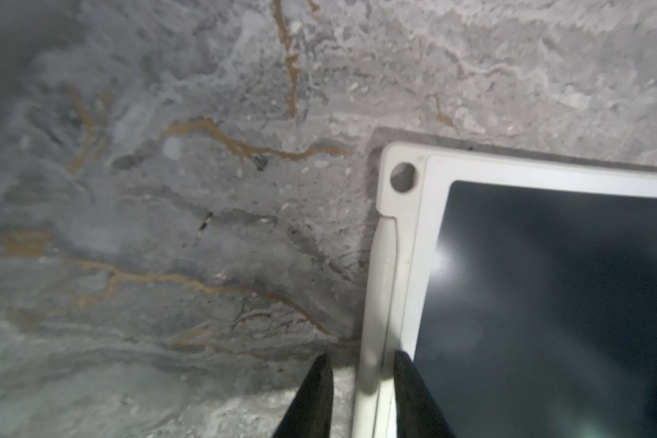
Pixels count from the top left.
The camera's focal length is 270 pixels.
how far away is the white drawing tablet at x=557, y=289 from the camera in this shot
A rough figure will do. Say it as you would aloud.
nine centimetres
Tell me how to nudge the arm so it's aiming right at the white drawing tablet at x=557, y=289. A rough figure will do. Say it as you would aloud.
right: seven centimetres and up: three centimetres
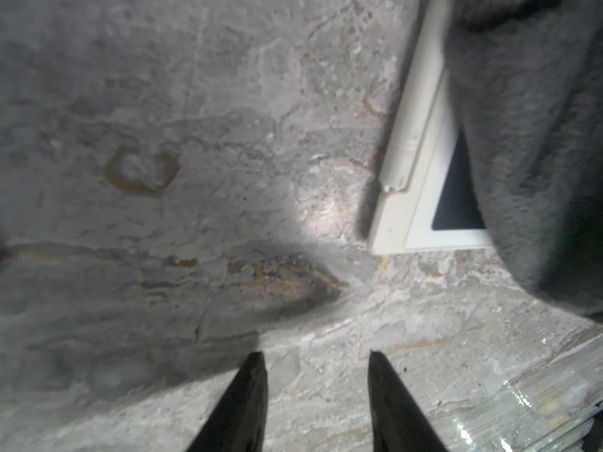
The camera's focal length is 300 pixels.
how far away is the dark grey cloth at x=600, y=49 from the camera in this shot
A rough figure will do. Say it as you would aloud.
six centimetres
Tell me how to nudge the arm so it's aiming right at the dark grey cloth at x=600, y=49. A rough figure will do. Say it as you would aloud.
right: six centimetres and up: nine centimetres
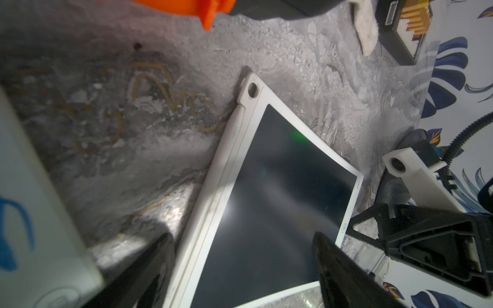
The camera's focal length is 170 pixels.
how far away is the tablet at x=280, y=190 from the camera in this shot
A rough figure will do. Say it as you would aloud.
thirteen centimetres
Tell me how to nudge the arm so it's aiming right at the tablet at x=280, y=190. A rough figure will do. Say it as you would aloud.
right: three centimetres and up: zero centimetres
